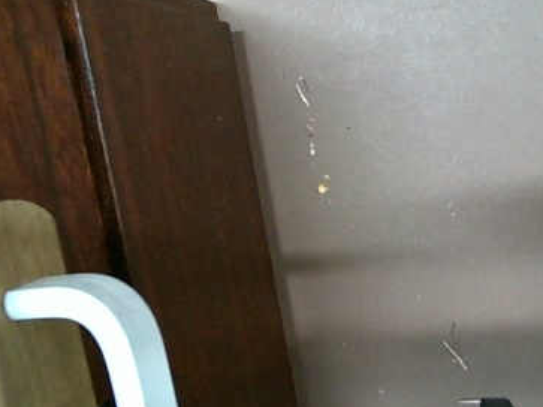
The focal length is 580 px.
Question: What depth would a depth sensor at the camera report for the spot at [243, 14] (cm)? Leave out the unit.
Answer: 27.3

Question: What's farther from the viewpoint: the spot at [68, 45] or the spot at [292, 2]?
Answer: spot at [292, 2]

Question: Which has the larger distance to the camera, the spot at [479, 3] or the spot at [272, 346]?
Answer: spot at [272, 346]

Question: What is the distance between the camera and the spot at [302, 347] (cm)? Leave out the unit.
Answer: 29.2

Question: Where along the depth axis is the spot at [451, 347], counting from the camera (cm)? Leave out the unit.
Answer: 26.3

